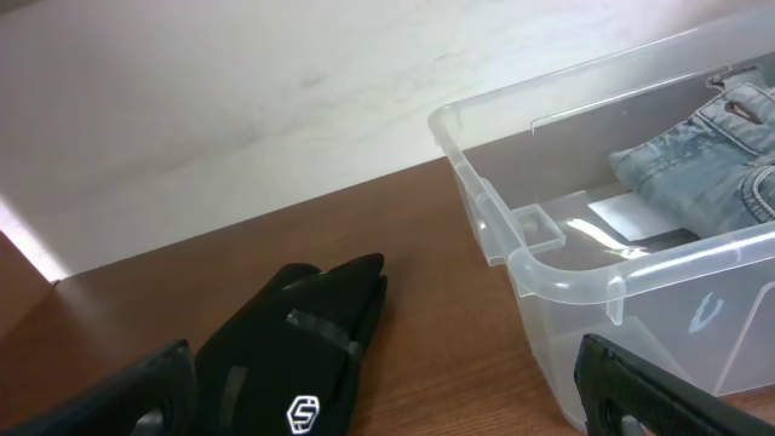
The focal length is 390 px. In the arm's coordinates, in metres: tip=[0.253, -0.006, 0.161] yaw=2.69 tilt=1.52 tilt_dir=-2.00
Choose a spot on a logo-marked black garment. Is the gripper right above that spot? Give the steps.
Logo-marked black garment: at (291, 351)
Going straight down, the gripper lands: below the picture
Error right in the picture: about -0.105 m
Error up in the picture: about 0.128 m
Picture right, in the arm's axes = (cos(yaw), sin(yaw)) = (cos(2.69), sin(2.69)) = (-0.900, 0.436)
Picture up, in the arm's axes = (-sin(yaw), cos(yaw)) = (-0.436, -0.900)
Move = error right * picture right + error up * picture up = -0.105 * (-0.900, 0.436) + 0.128 * (-0.436, -0.900) = (0.039, -0.161) m
Goal = tip + move = (0.253, -0.006) + (0.039, -0.161) = (0.292, -0.167) m
Distance to move = sqrt(0.039^2 + (-0.161)^2) = 0.166 m
Lined up (within 0.02 m)? 0.166 >= 0.02, so no
